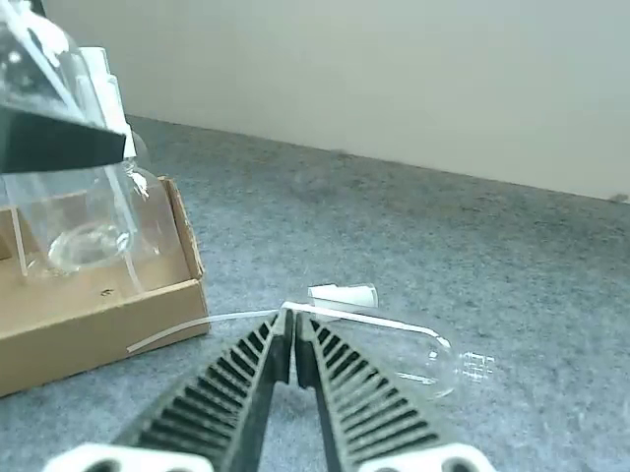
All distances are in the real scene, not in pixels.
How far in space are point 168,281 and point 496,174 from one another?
1.013 feet

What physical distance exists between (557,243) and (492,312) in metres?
0.101

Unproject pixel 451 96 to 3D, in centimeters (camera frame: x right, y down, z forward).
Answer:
(11.5, -12.8, 40.7)

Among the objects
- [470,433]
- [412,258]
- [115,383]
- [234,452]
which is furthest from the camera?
[412,258]

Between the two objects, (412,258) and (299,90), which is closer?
(412,258)

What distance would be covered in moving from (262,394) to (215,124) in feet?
1.666

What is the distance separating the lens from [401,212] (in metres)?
0.381

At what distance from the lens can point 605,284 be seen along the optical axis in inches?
11.71

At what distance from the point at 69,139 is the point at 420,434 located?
5.16 inches

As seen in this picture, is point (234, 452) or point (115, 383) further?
point (115, 383)

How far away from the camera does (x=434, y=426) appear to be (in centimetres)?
8.3

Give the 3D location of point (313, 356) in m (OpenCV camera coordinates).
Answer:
(-0.003, 0.030, 0.111)

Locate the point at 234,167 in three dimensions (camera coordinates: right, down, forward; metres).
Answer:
(-0.096, -0.073, 0.466)

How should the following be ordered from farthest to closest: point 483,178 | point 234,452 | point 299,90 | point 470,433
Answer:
point 299,90 > point 483,178 > point 470,433 > point 234,452

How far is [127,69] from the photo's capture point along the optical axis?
0.584m

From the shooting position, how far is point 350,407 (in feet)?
0.293

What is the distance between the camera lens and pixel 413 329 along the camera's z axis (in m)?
0.268

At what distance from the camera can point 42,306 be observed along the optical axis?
0.292 m

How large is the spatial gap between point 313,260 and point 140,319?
12.9 centimetres

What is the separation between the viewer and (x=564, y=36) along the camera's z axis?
344mm

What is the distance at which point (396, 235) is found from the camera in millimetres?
353

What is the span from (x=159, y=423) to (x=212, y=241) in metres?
0.279

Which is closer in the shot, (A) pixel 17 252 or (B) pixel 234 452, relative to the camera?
(B) pixel 234 452
